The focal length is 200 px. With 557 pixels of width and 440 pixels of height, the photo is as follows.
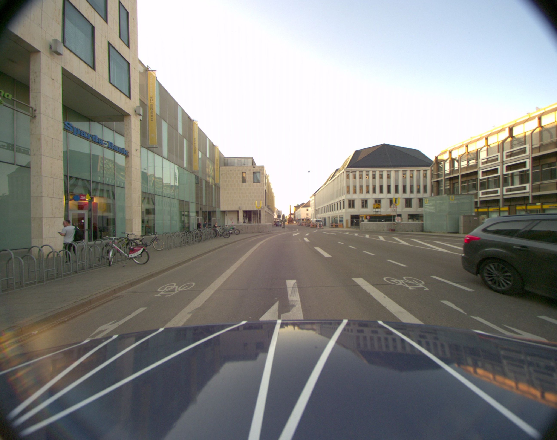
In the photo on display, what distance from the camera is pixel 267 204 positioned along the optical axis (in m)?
48.7

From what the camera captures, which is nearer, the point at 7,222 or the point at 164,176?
the point at 7,222

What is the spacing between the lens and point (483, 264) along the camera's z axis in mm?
3851

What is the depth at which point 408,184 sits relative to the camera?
4325 cm

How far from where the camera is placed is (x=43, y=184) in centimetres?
861

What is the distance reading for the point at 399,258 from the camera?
7.67 m

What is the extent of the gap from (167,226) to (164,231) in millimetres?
641

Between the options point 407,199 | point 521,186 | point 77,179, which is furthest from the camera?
point 407,199

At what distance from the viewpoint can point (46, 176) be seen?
8.75m

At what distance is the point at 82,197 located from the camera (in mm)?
13296

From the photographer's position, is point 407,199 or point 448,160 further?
point 407,199

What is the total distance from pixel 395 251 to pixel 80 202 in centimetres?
1955

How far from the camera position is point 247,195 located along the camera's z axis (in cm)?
4363

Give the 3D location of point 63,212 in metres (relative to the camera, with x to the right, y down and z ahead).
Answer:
(-10.40, -0.45, 9.39)

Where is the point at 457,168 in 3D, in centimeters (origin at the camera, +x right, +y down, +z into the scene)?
(2728, -817, 3002)

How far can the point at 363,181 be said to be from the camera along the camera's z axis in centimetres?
4347

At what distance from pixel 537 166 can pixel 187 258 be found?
34.8m

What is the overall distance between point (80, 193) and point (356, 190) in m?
43.4

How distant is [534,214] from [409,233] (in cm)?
1455

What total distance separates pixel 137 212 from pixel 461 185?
1675 inches

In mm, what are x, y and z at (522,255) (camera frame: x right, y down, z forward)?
(4005, 546, 3224)

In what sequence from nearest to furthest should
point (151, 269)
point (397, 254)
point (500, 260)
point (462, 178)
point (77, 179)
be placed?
point (500, 260)
point (151, 269)
point (397, 254)
point (77, 179)
point (462, 178)

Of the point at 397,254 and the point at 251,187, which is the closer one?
the point at 397,254
